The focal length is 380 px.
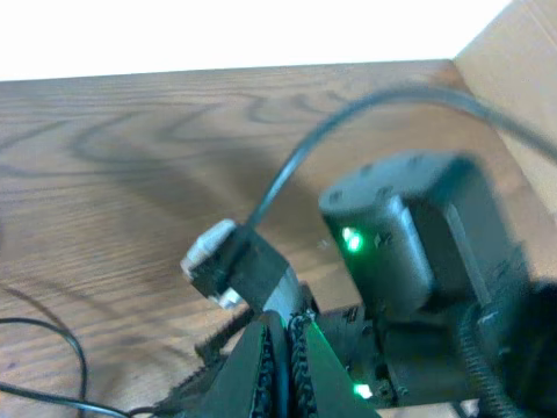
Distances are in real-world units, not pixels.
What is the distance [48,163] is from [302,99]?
0.379m

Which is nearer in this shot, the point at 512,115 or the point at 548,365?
the point at 548,365

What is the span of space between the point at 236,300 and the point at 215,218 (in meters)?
0.273

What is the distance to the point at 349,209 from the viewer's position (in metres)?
0.158

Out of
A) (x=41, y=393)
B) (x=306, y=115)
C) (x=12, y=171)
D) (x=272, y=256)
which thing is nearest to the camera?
(x=272, y=256)

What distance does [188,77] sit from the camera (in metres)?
0.544

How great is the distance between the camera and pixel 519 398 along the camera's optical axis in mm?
141

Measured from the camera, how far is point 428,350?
17.4 centimetres

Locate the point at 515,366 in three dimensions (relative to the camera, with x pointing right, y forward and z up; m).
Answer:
(0.094, 0.146, -0.062)

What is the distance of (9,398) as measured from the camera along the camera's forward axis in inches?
12.79

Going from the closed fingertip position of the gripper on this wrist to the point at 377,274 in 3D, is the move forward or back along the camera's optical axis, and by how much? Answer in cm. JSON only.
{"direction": "forward", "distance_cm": 6.4}

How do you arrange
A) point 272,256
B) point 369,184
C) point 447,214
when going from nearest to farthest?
point 447,214 < point 369,184 < point 272,256

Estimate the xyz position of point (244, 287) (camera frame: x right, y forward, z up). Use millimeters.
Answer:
(-18, 198, -41)

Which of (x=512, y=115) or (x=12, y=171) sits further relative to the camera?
(x=512, y=115)

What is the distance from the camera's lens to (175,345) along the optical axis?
39.3cm

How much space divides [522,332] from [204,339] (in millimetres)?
325

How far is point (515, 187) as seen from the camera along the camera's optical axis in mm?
749

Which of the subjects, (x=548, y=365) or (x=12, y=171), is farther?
(x=12, y=171)

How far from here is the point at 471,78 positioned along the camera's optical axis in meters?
0.827

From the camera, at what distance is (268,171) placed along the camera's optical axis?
20.93 inches

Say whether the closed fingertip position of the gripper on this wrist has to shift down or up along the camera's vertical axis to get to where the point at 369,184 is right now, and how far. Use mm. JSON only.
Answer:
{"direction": "up", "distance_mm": 45}

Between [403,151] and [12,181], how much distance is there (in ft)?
1.879

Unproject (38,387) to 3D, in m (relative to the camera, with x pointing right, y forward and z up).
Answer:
(-0.214, 0.336, -0.159)

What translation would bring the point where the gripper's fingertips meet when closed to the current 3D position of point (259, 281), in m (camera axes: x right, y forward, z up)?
(-0.010, 0.106, -0.005)

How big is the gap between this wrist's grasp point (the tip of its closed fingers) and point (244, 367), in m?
0.028

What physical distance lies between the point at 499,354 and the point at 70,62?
0.514 metres

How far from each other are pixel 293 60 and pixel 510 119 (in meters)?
0.485
